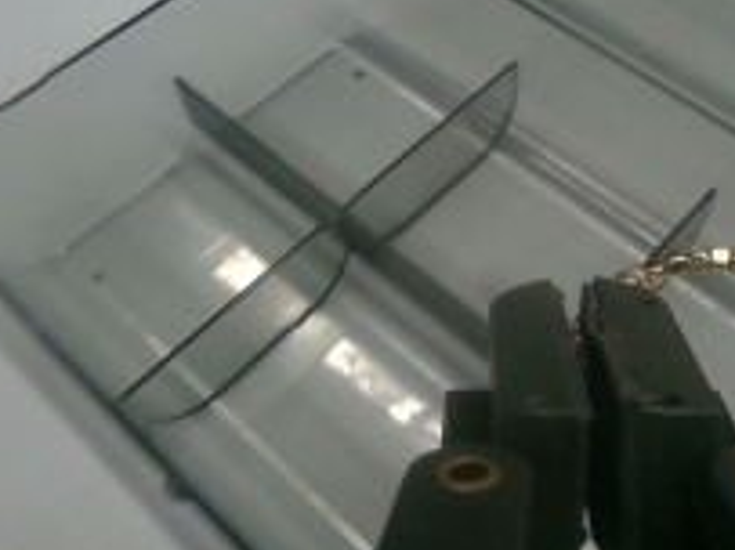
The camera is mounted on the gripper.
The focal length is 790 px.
At what distance from the camera does the surface at column 291, row 92 appear? [m] A rough figure will do. 0.23 meters
At what distance from the camera does the surface at column 483, row 186 appear? [m] A rough figure will do. 0.20 meters
At what distance from the camera does the surface at column 135, row 157 appear? [m] A rough figure will do. 0.22 meters
